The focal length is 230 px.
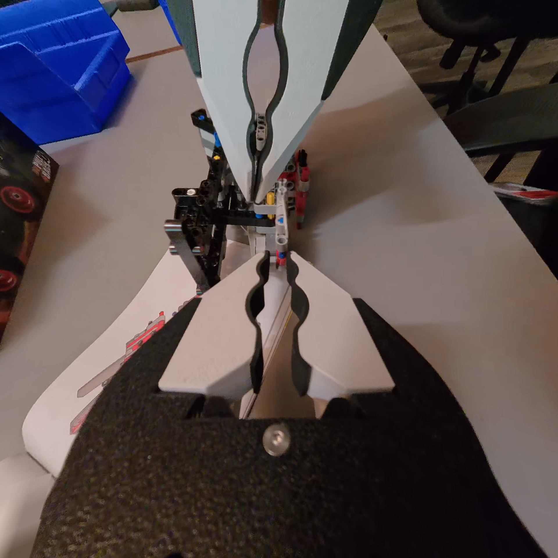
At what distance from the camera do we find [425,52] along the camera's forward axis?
1625 millimetres

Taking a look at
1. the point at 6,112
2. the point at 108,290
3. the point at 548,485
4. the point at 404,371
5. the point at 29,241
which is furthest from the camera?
the point at 6,112

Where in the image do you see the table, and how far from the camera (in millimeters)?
(392, 271), 173 millimeters

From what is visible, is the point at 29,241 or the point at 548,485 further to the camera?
the point at 29,241

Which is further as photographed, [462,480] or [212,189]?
[212,189]

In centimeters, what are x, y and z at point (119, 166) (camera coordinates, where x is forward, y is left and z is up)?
(29.5, 20.1, 14.1)

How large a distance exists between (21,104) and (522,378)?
57.5 centimetres

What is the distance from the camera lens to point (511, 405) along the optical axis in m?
0.127

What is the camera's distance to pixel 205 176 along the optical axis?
0.259m

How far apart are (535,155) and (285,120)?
1.592 metres

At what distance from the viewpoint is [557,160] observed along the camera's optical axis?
0.304m

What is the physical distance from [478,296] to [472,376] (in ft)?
0.174

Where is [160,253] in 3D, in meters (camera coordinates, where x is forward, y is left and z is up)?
(0.217, 0.110, 0.024)

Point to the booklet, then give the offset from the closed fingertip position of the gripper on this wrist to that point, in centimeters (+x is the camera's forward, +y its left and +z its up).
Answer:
(151, 302), offset (4.1, 10.6, -3.4)

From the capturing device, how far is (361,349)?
2.95 inches

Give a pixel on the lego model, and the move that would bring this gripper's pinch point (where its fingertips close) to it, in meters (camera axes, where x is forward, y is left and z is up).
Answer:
(211, 211), offset (-0.006, 0.042, 0.028)

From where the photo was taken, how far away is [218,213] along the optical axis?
0.156 meters

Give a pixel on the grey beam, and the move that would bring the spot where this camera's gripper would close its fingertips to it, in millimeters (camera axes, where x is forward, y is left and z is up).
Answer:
[281, 223], offset (-11, -1, 19)

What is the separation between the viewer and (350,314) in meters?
0.088

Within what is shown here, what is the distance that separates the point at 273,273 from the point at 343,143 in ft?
0.554

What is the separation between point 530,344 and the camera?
0.453ft
